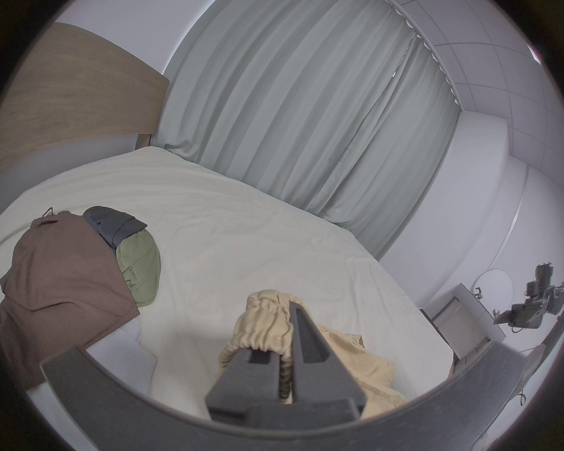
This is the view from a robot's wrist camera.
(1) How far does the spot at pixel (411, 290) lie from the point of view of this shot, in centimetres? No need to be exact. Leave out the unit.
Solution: 140
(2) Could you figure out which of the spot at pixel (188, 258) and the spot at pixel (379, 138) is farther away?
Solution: spot at pixel (379, 138)
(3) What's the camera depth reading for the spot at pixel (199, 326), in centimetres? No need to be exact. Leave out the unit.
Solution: 21
